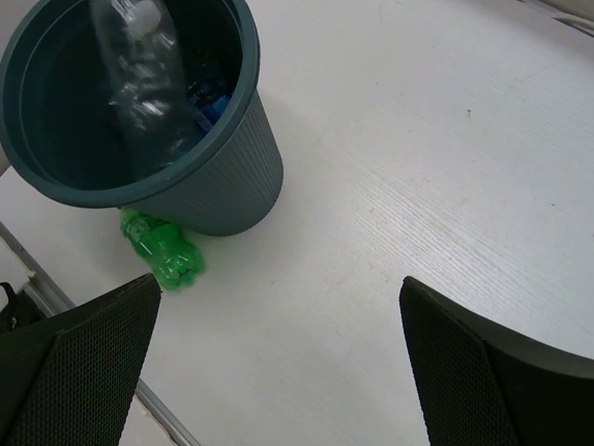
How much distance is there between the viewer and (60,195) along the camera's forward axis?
306 millimetres

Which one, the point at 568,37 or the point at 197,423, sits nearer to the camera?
the point at 197,423

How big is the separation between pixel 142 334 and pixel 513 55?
569 millimetres

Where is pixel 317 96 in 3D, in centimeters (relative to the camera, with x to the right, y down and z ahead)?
(2.8, -17.2, 56.2)

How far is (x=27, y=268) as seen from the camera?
57.4cm

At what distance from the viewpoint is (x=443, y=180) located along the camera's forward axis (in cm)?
49.8

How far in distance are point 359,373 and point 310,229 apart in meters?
0.18

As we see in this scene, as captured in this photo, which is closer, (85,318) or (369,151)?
(85,318)

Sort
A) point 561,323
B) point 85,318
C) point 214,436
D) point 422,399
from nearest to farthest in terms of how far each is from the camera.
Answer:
1. point 85,318
2. point 422,399
3. point 561,323
4. point 214,436

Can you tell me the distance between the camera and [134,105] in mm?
425

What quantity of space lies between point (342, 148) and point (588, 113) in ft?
0.97

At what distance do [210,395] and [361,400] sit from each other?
182mm

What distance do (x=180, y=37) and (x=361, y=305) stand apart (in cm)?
35.2

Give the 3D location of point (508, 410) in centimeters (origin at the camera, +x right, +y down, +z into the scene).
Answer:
(3.9, 3.5, 7.3)

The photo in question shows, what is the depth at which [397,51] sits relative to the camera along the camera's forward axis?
0.56 m

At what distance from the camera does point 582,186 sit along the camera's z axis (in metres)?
0.47

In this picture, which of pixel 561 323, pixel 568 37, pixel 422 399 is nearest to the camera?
pixel 422 399

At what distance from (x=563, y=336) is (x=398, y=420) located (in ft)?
0.65

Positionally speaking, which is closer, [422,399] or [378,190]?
[422,399]

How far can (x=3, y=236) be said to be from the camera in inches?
23.74

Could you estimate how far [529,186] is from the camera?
1.566ft

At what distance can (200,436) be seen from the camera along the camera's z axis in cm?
47.2

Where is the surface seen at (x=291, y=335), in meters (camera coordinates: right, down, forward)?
(-0.007, 0.136, 0.484)
